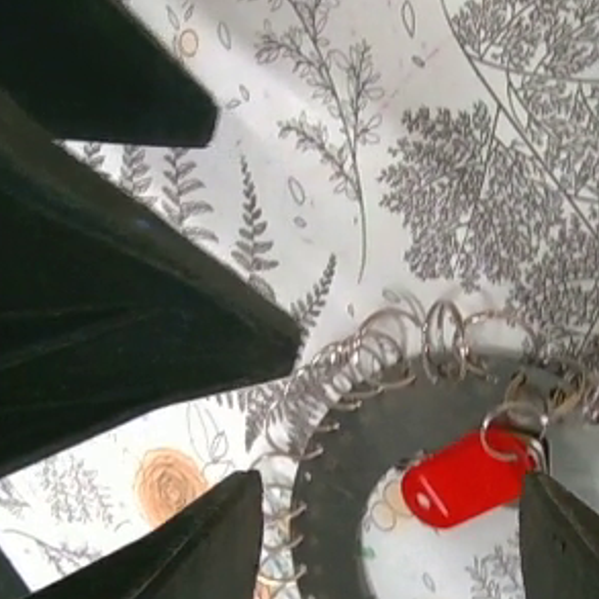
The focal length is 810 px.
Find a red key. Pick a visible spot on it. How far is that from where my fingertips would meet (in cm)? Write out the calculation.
Where the fingertips would meet: pixel (387, 488), depth ≈ 14.9 cm
Red key: pixel (461, 483), depth ≈ 23.2 cm
Ahead = object depth - fingertip depth = 23.2 - 14.9 = 8.3 cm
Right of the fingertips ≈ 2.0 cm
Down from the fingertips ≈ 0.9 cm
Total distance = sqrt(ahead^2 + right^2 + down^2) = sqrt(8.3^2 + 2.0^2 + 0.9^2) = 8.6 cm
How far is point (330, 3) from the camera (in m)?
0.221
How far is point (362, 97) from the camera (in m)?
0.224
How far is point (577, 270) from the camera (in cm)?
20.7
